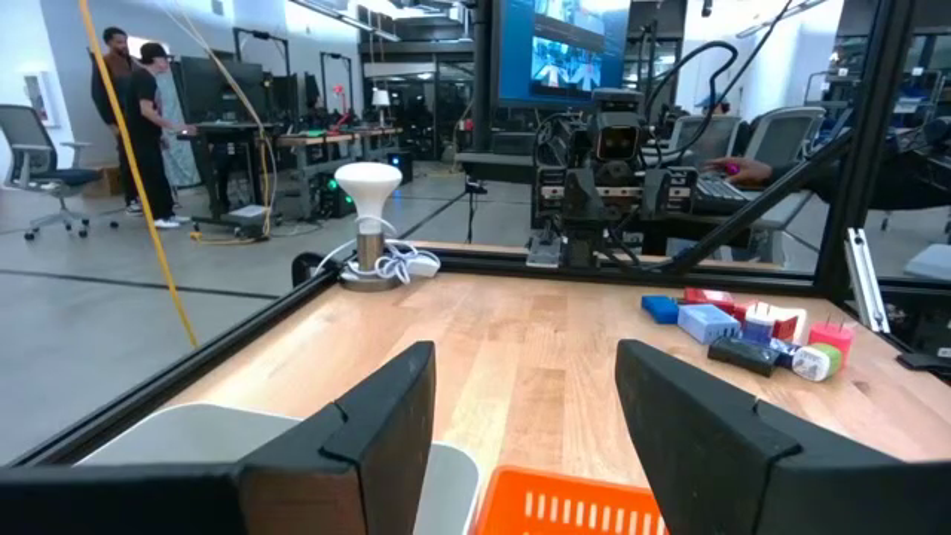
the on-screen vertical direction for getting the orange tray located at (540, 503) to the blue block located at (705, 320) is up
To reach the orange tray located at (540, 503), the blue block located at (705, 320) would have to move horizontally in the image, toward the left.
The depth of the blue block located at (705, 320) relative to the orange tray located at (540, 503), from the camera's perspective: farther.
